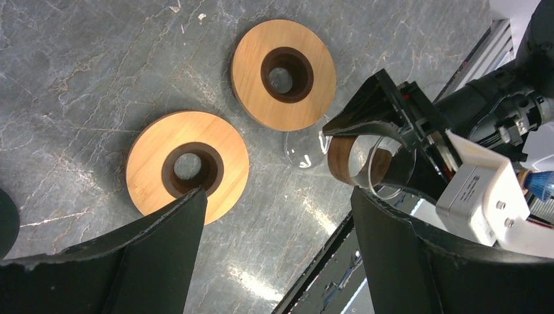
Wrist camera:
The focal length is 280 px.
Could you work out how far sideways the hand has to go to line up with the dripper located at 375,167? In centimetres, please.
9.0 cm right.

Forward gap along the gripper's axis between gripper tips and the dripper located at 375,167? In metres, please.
0.080 m forward.

